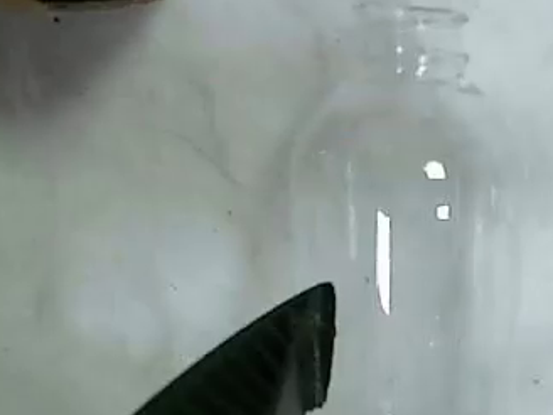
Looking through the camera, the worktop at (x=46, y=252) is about 17.5 centimeters away.
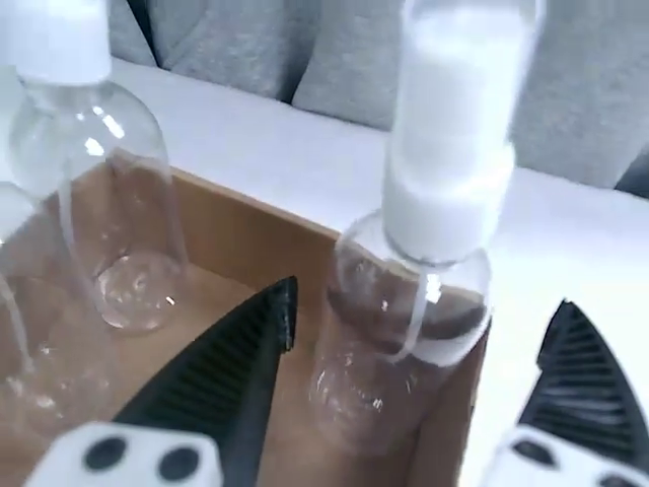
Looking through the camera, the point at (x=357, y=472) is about 16.3 centimeters away.
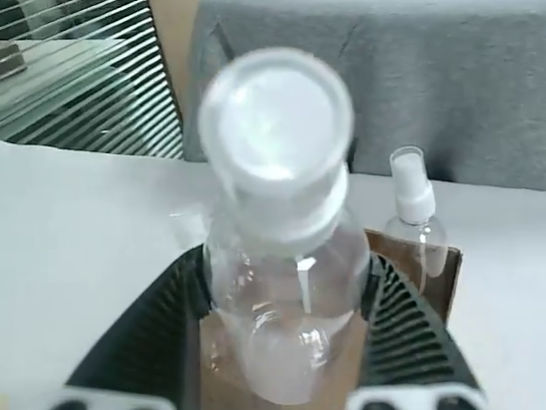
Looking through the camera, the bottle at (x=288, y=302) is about 12.0 centimeters away.
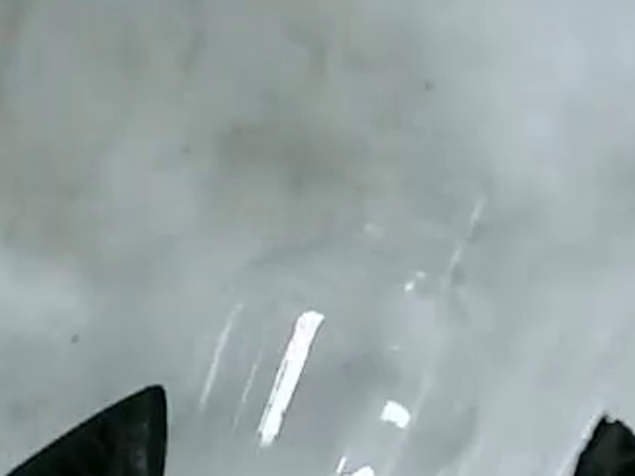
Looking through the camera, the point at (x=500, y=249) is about 13.9 centimeters away.
